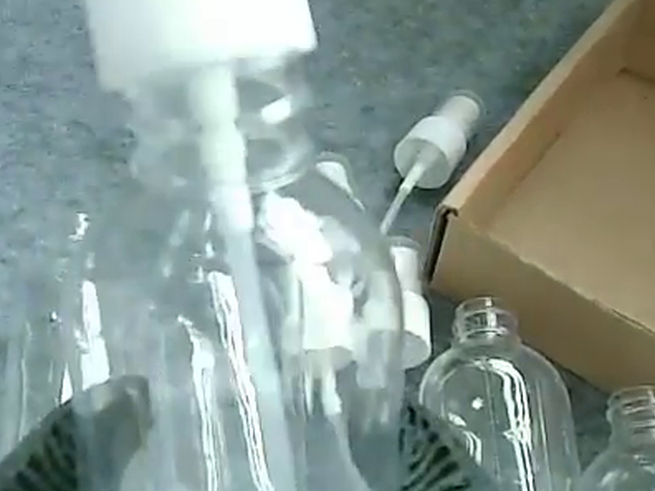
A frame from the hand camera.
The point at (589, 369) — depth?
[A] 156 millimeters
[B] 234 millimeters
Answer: B
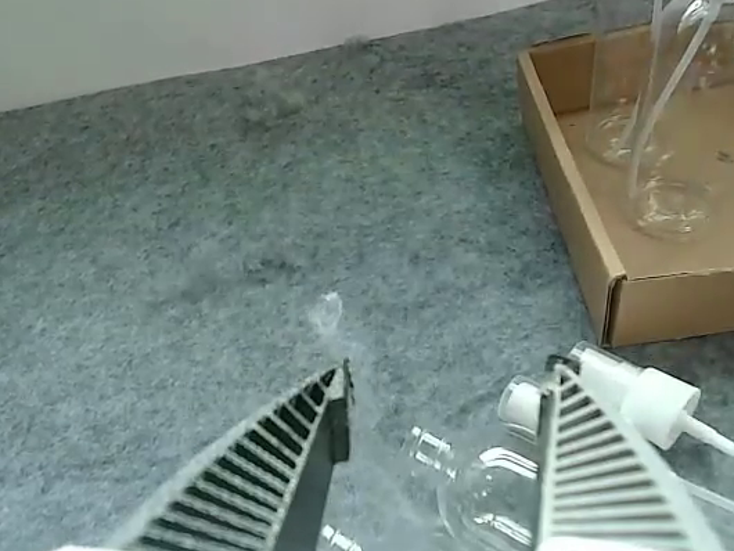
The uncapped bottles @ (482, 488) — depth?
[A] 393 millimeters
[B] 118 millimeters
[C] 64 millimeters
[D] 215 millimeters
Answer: D
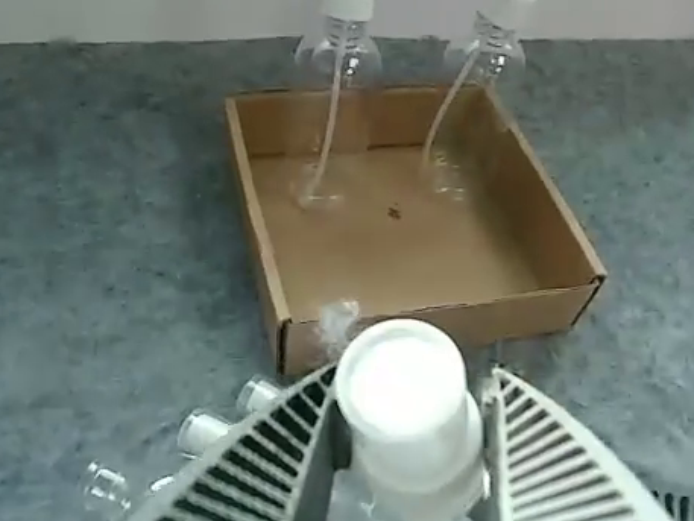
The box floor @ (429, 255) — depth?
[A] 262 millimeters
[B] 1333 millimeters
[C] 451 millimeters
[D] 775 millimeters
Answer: C
